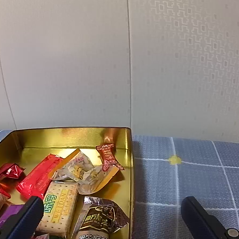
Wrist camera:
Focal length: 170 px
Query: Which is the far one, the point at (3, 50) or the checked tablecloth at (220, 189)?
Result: point at (3, 50)
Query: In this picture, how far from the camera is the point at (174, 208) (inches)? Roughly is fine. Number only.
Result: 8
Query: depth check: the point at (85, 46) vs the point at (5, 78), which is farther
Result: point at (5, 78)
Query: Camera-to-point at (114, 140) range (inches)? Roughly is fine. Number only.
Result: 13
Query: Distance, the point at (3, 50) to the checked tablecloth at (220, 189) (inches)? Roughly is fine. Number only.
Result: 26
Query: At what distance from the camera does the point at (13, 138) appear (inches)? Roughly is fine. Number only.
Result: 13
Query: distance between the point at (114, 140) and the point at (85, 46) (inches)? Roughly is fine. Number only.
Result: 9
